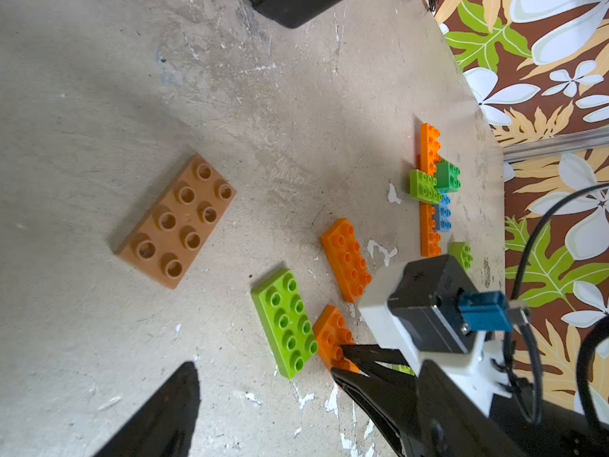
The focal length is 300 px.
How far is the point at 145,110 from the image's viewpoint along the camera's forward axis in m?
0.155

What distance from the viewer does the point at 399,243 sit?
0.344 m

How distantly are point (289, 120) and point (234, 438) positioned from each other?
8.02 inches

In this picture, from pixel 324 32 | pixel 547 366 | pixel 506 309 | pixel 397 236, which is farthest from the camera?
pixel 547 366

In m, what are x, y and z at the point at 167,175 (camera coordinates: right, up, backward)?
(-0.075, 0.028, -0.163)

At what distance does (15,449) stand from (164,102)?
0.154 m

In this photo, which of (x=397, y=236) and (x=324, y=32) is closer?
(x=324, y=32)

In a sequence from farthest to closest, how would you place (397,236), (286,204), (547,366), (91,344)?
1. (547,366)
2. (397,236)
3. (286,204)
4. (91,344)

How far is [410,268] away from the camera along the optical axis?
0.145 m

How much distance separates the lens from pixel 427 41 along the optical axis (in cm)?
43.7

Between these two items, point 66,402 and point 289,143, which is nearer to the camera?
point 66,402

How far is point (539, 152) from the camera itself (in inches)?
30.43

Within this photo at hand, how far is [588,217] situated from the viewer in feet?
2.220

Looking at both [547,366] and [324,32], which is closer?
[324,32]

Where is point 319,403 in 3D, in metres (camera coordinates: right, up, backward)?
(0.012, -0.129, -0.242)

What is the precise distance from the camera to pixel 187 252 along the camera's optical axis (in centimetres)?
15.9

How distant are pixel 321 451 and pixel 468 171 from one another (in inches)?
19.88

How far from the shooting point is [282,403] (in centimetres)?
21.6

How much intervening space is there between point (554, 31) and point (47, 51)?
0.708 meters

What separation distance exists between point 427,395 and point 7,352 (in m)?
0.154

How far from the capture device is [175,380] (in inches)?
3.41

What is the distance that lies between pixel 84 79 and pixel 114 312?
0.103 m

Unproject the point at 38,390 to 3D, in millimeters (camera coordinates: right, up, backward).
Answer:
(-107, -61, -126)
